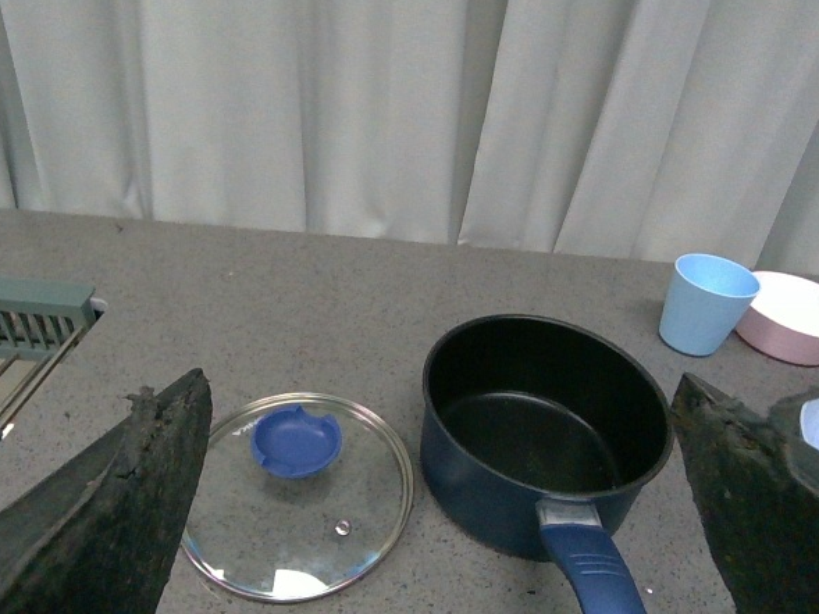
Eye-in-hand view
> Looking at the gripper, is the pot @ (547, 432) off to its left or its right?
Right
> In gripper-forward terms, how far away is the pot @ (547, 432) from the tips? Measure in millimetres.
252 millimetres
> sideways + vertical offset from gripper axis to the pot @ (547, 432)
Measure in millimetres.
122 millimetres right; 258 millimetres down
